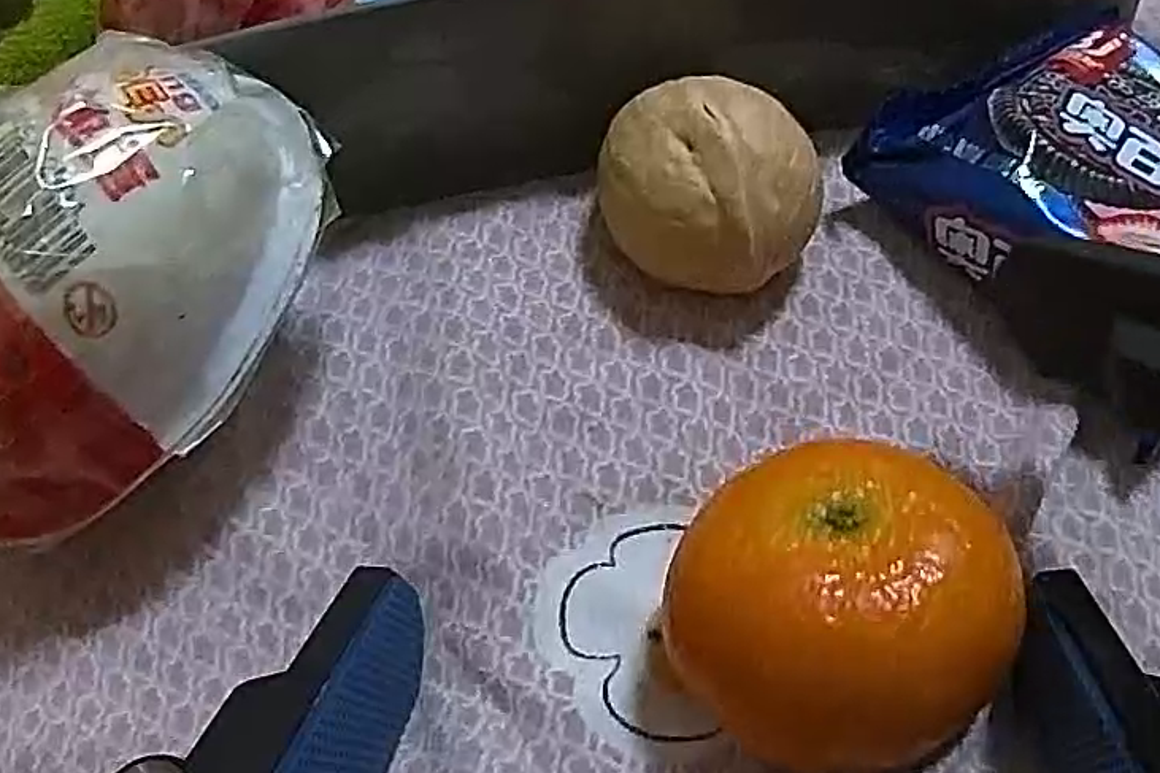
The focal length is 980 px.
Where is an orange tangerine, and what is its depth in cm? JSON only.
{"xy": [846, 603], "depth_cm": 9.4}
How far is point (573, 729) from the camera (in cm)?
10.5
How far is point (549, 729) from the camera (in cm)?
10.5
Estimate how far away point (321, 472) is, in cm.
12.2
